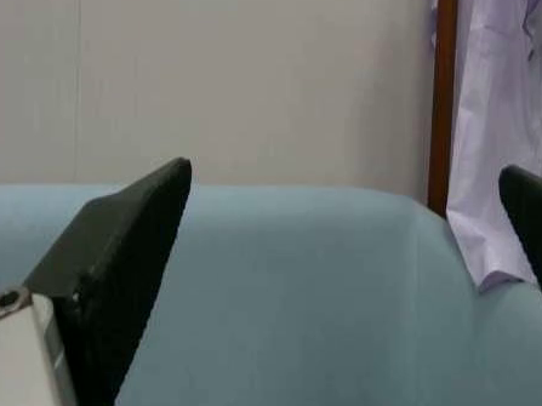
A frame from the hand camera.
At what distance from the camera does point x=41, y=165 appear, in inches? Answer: 20.5 inches.
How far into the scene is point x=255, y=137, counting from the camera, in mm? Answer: 711 millimetres.
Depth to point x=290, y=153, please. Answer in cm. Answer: 76.2 centimetres.
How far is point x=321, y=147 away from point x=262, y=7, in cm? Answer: 24.2 centimetres.
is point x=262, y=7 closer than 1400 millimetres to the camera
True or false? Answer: True.
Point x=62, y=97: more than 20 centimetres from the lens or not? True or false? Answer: True.
